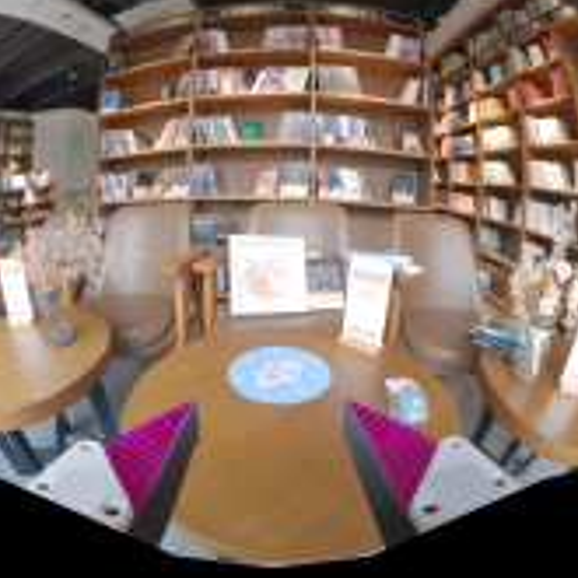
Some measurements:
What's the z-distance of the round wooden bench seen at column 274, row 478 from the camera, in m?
The round wooden bench seen at column 274, row 478 sits about 0.347 m away.
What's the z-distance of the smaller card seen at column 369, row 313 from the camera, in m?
The smaller card seen at column 369, row 313 sits about 0.677 m away.
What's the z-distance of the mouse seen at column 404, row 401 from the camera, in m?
The mouse seen at column 404, row 401 sits about 0.460 m away.
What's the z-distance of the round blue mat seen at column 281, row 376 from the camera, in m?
The round blue mat seen at column 281, row 376 sits about 0.579 m away.
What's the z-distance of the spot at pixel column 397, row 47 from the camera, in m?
The spot at pixel column 397, row 47 sits about 1.583 m away.
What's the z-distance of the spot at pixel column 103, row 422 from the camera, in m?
The spot at pixel column 103, row 422 sits about 0.704 m away.
